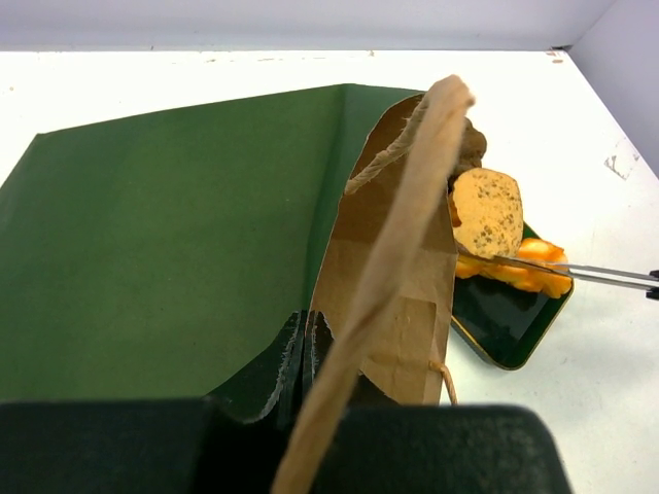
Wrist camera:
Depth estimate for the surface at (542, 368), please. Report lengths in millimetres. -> 438 millimetres
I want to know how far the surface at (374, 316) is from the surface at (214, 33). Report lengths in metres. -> 0.517 metres
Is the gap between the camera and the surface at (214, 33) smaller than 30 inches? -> yes
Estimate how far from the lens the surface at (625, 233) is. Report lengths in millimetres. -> 586 millimetres
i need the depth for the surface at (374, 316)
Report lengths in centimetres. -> 10.7 centimetres
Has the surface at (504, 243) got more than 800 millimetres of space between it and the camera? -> no
